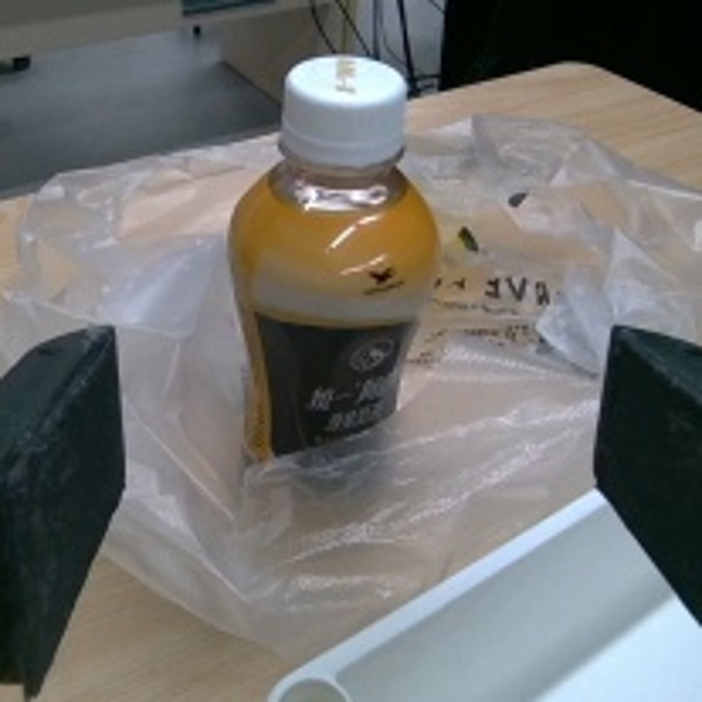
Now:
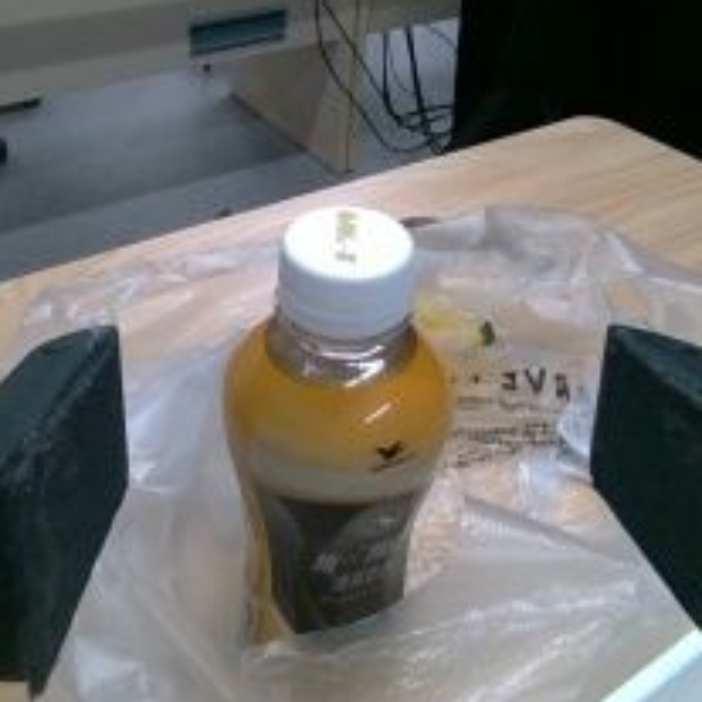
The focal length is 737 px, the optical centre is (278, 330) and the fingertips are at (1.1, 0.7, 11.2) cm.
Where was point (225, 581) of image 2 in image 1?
[226, 432]
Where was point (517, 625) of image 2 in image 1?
[494, 436]
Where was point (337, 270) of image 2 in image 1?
[337, 97]
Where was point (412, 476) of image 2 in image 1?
[401, 307]
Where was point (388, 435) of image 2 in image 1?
[381, 261]
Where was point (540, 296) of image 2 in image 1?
[523, 210]
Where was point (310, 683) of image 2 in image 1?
[308, 487]
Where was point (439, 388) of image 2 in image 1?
[427, 227]
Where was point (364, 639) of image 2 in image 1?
[356, 452]
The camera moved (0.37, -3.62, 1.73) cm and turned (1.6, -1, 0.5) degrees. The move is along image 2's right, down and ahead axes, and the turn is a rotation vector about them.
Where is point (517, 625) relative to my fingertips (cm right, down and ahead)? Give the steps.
In image 1: (494, 436)
Lens distortion: small
Without the rotation = (494, 436) rotated by (-1.6, 1, -0.5) degrees = (510, 456)
Parallax in y = 456 - 625 = -169 px
Pixels from centre = 456 - 330 = 126 px
Depth = (focal length * move down - pixels from centre * move ahead) / parallax = (737 * (-3.62) - 126 * 1.73) / (-169) = (-2667.94 - 217.98) / (-169) = -2885.92 / (-169) = 17.1 cm
Right of the camera = (x - centre x) * depth / focal length = (517 - 278) * 17.1 / 737 = 5.5 cm
Down from the camera = (y - centre y) * depth / focal length = (625 - 330) * 17.1 / 737 = 6.8 cm
From the fingertips = (right, down, depth) - fingertips = (5.5, 6.8, 17.1) - (1.1, 0.7, 11.2) = (4.4, 6.1, 5.9) cm
Between the fingers? no
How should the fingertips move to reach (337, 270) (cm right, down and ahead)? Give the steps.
In image 1: (337, 97)
Lens distortion: small
Without the rotation = (337, 97) rotated by (-1.6, 1, -0.5) degrees = (347, 119)
Parallax in y = 119 - 270 = -151 px
Pixels from centre = 119 - 330 = -211 px
Depth = (focal length * move down - pixels from centre * move ahead) / parallax = (737 * (-3.62) - (-211) * 1.73) / (-151) = (-2667.94 - (-365.03)) / (-151) = -2302.91 / (-151) = 15.3 cm
Right of the camera = (x - centre x) * depth / focal length = (337 - 278) * 15.3 / 737 = 1.2 cm
Down from the camera = (y - centre y) * depth / focal length = (270 - 330) * 15.3 / 737 = -1.2 cm
From the fingertips = (right, down, depth) - fingertips = (1.2, -1.2, 15.3) - (1.1, 0.7, 11.2) = (0.1, -1.9, 4.1) cm
Between the fingers? no
